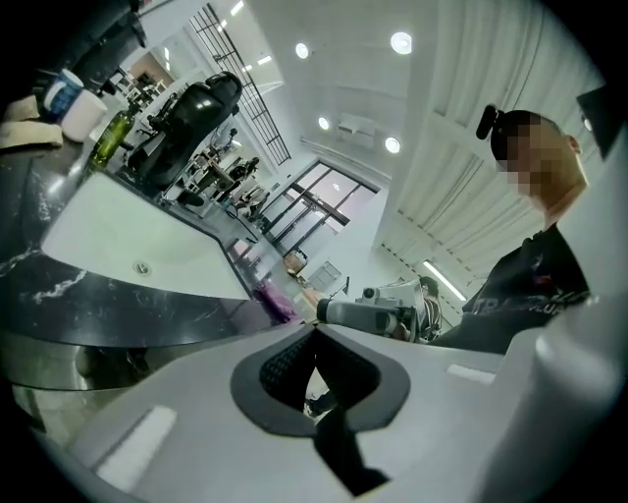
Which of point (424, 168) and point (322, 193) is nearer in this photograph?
point (424, 168)

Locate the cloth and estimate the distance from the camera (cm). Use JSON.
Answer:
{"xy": [275, 299], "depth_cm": 46.4}

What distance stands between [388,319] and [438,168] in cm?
213.2

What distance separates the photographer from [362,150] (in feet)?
15.11

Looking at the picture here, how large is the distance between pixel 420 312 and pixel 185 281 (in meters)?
0.40

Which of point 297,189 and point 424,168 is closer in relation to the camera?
point 424,168

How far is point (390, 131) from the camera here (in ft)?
10.86

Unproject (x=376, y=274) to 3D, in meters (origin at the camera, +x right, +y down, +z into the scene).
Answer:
(1.809, 0.639, 4.021)

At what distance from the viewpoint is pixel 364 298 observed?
222 mm

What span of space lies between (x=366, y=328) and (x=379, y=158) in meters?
5.85

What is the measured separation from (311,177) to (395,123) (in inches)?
148.48

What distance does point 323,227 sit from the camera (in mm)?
5235

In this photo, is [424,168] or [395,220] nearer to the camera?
[424,168]

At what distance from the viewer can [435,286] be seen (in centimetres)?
111.8

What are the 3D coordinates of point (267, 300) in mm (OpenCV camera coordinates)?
(-146, 153, 451)

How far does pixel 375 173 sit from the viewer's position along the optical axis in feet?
15.12

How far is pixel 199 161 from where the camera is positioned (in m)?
0.34

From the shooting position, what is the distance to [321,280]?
14.179ft
